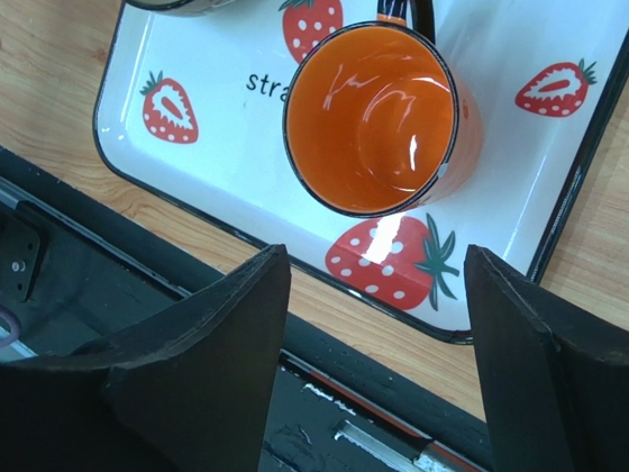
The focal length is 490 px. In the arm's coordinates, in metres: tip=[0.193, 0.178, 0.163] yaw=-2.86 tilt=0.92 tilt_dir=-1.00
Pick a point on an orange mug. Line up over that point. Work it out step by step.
Orange mug: pixel (381, 112)
Spot straight below the gripper: (467, 224)
Offset right in the picture ~ -0.051 m
Offset up in the picture ~ 0.069 m
Picture right, in the arm's axes = (cos(yaw), sin(yaw)) = (cos(-2.86), sin(-2.86)) = (-0.961, -0.278)
Picture up, in the arm's axes = (-sin(yaw), cos(yaw)) = (0.278, -0.961)
Move = offset right * picture right + offset up * picture up = -0.051 * (-0.961, -0.278) + 0.069 * (0.278, -0.961) = (0.068, -0.052) m
Goal = tip + move = (0.193, 0.178) + (0.068, -0.052) = (0.261, 0.126) m
Length of the move = sqrt(0.068**2 + (-0.052)**2) = 0.086 m
Lined up already (within 0.02 m)? 0.086 >= 0.02, so no
